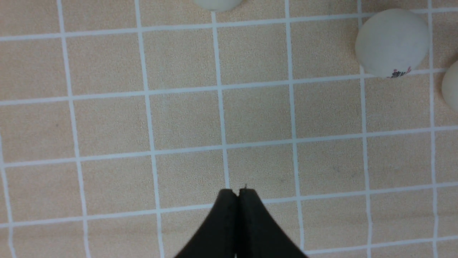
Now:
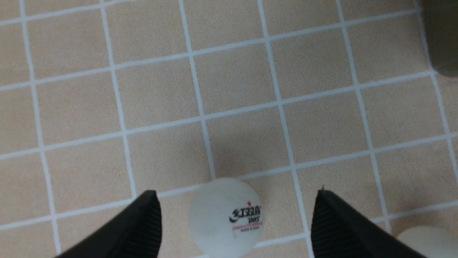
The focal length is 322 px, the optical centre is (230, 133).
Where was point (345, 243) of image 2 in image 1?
on the gripper
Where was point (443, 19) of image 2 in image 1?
out of view
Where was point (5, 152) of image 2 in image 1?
out of view
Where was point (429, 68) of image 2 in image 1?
out of view
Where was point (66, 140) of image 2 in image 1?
out of view
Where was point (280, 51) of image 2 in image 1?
out of view
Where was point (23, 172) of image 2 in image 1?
out of view
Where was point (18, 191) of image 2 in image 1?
out of view
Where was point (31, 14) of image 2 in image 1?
out of view
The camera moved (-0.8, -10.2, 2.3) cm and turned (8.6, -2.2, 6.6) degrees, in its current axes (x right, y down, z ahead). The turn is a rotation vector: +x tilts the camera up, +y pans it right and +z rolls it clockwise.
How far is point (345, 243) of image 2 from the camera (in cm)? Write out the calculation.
Same point in image 1: it moves with the camera, so can't triangulate
Depth ≈ 9.0 cm
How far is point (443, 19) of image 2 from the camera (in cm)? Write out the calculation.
Same point in image 1: out of view, so can't triangulate
Depth ≈ 18.7 cm
